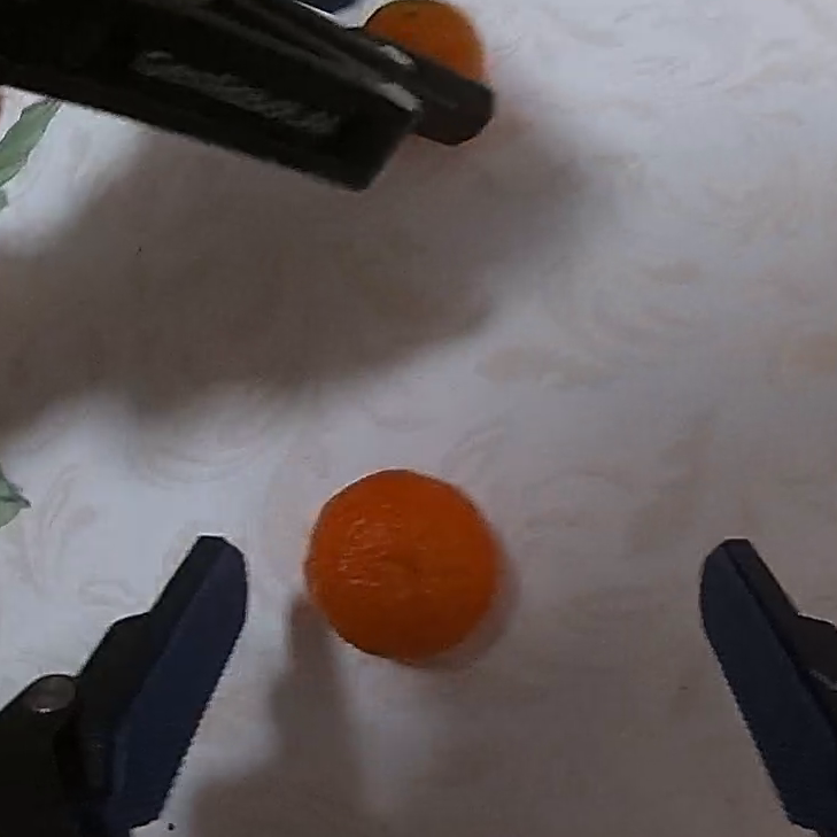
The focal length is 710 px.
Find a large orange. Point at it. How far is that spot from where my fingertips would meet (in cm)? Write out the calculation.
Where the fingertips would meet: pixel (475, 562), depth ≈ 12.9 cm
Large orange: pixel (400, 565), depth ≈ 11.6 cm
Ahead = object depth - fingertip depth = 11.6 - 12.9 = -1.3 cm
Right of the fingertips ≈ -1.3 cm
Down from the fingertips ≈ -0.3 cm
Distance = √(ahead² + right² + down²) = √((-1.3)² + (-1.3)² + (-0.3)²) = 1.9 cm
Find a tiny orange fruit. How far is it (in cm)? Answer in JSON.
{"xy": [425, 25], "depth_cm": 17.5}
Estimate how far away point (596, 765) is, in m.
0.12
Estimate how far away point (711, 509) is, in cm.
14.2
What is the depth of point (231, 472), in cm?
15.7
